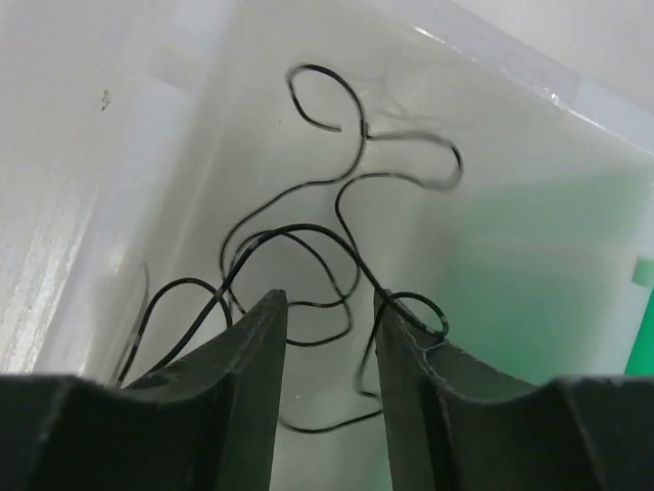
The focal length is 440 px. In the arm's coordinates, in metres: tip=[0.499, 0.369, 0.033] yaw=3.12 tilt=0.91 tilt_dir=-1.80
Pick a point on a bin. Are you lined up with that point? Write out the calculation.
Bin: at (556, 205)
Spot straight below the gripper: (320, 292)
Gap right in the image ~ 0.055 m
Gap up in the image ~ 0.028 m
Image right, in the arm's axes = (cos(yaw), sin(yaw)) = (cos(3.12), sin(3.12)) = (-1.000, 0.022)
Image up, in the arm's axes = (-sin(yaw), cos(yaw)) = (-0.022, -1.000)
Move = gap right * image right + gap up * image up = 0.055 * (-1.000, 0.022) + 0.028 * (-0.022, -1.000) = (-0.056, -0.027) m
New position = tip + move = (0.499, 0.369) + (-0.056, -0.027) = (0.443, 0.342) m
Length of the move = sqrt((-0.056)**2 + (-0.027)**2) = 0.062 m
Lined up (within 0.02 m)? 0.062 >= 0.02, so no
